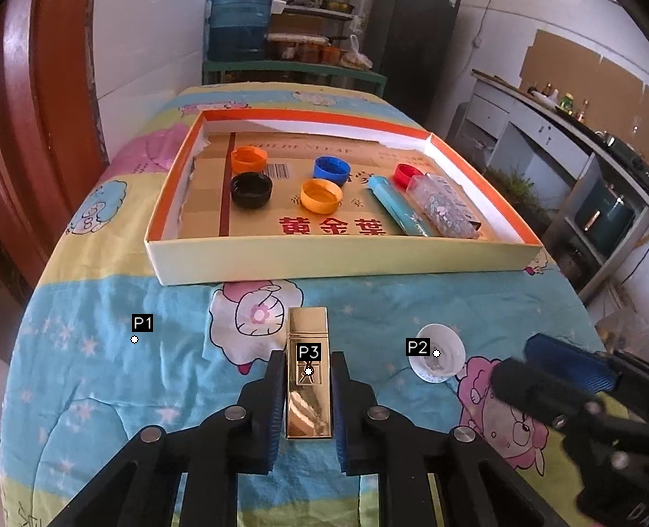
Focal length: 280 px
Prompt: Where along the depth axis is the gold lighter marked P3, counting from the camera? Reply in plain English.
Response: Measured from the camera, the gold lighter marked P3 is 105 millimetres away.

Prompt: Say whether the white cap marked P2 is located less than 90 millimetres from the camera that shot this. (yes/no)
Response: No.

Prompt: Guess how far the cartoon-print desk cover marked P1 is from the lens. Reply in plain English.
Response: The cartoon-print desk cover marked P1 sits 111 millimetres from the camera.

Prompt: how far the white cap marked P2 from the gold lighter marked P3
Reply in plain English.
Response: The actual distance between the white cap marked P2 and the gold lighter marked P3 is close to 73 millimetres.

